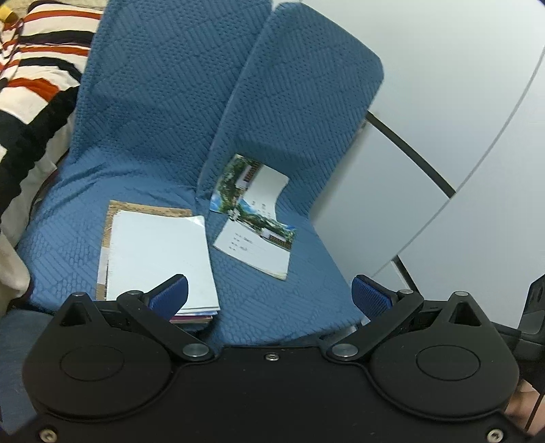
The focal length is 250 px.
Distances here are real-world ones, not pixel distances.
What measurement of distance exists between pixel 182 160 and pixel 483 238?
29.80 inches

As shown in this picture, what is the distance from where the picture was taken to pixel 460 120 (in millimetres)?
485

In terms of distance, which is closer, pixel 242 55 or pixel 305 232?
pixel 242 55

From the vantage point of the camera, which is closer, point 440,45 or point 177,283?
point 177,283

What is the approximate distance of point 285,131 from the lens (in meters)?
0.606

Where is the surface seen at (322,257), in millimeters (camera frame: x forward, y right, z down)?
(691, 142, 119)

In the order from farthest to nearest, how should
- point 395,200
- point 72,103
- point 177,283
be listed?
point 395,200
point 72,103
point 177,283

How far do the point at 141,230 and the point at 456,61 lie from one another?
865 mm

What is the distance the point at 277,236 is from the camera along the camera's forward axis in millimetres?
663

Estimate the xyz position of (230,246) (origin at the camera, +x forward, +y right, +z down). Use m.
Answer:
(0.563, -0.090, 0.071)

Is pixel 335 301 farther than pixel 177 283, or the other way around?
pixel 335 301

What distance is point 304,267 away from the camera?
626 mm

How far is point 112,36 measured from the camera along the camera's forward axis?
0.368m

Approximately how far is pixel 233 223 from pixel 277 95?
0.324 m

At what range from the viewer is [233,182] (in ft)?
2.183

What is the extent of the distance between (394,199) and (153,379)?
719 millimetres

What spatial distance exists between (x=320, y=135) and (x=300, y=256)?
1.054ft

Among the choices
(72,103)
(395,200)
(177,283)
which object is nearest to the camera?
(177,283)

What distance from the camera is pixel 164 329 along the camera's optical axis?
6.8 cm

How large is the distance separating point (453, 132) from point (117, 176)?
2.796ft

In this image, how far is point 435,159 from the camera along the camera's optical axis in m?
0.553

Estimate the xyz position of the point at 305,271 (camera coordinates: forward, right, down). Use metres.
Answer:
(0.617, 0.085, 0.140)

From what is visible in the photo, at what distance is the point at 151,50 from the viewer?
418 millimetres
